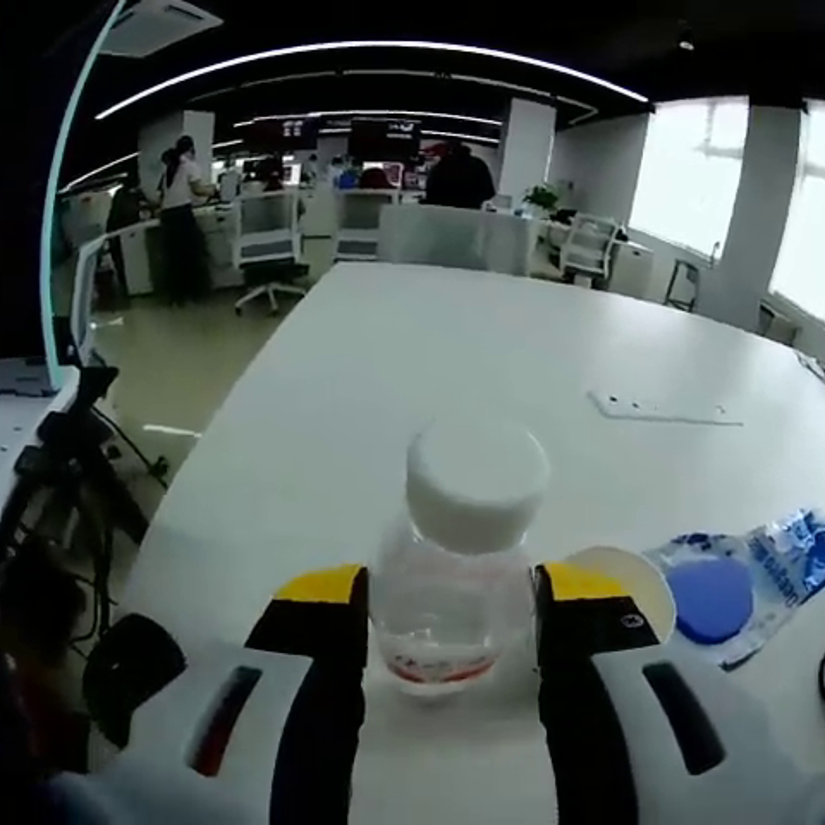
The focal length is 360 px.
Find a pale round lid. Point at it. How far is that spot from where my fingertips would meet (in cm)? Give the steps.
Where the fingertips would meet: pixel (446, 549), depth ≈ 12.4 cm
Pale round lid: pixel (478, 468), depth ≈ 7.0 cm
Ahead = object depth - fingertip depth = 7.0 - 12.4 = -5.4 cm
Right of the fingertips ≈ 0.8 cm
Down from the fingertips ≈ -3.9 cm
Total distance = sqrt(ahead^2 + right^2 + down^2) = sqrt((-5.4)^2 + 0.8^2 + (-3.9)^2) = 6.7 cm
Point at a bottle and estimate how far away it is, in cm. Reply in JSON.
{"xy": [451, 576], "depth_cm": 8.0}
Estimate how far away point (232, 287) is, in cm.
264.6
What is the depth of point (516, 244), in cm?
93.2
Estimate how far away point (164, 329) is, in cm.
204.2
